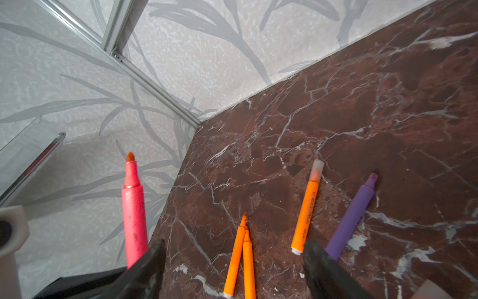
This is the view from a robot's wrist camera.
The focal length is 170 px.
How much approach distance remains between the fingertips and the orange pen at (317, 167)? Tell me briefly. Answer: Close to 160 millimeters.
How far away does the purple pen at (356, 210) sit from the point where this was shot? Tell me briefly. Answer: Somewhere near 203 millimeters.
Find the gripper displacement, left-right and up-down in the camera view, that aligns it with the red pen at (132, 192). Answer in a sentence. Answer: That's 76 millimeters to the left and 3 millimeters up.
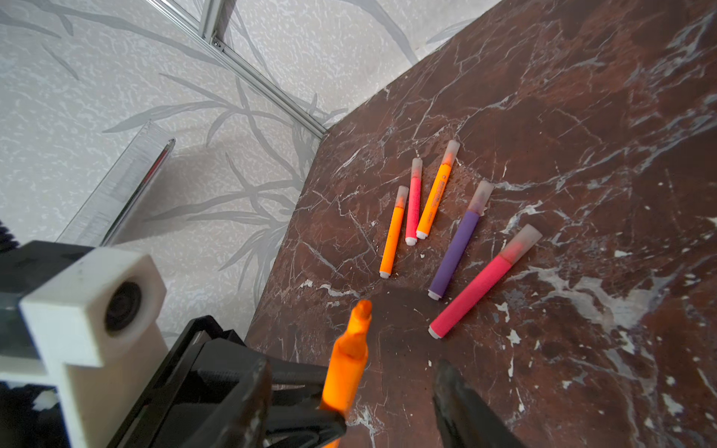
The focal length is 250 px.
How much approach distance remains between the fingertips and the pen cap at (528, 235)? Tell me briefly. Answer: Close to 133 millimeters.
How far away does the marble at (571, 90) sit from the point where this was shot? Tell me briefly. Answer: Somewhere near 260 millimeters.
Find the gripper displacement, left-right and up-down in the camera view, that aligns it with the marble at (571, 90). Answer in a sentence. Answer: That's 233 millimeters to the right and 87 millimeters up.
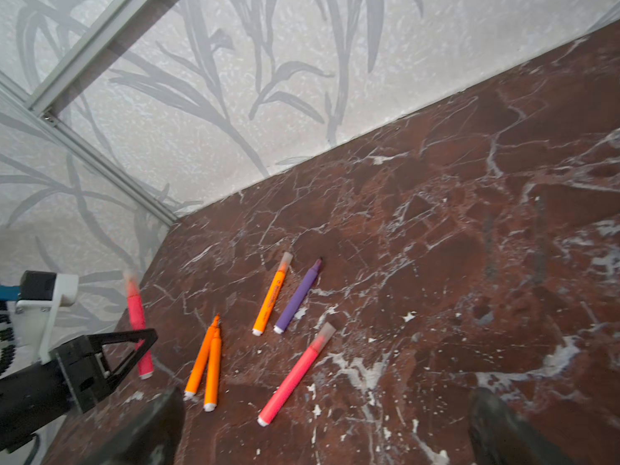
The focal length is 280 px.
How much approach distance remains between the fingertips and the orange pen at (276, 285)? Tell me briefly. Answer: Close to 311 millimeters.
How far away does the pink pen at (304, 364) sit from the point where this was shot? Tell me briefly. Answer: Somewhere near 345 millimeters.
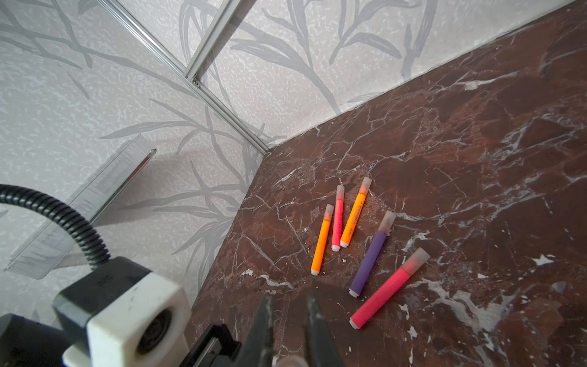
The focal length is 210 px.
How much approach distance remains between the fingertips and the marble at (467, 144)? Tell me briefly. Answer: Close to 240 millimeters.
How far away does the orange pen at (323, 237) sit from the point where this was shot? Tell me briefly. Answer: Somewhere near 394 millimeters.
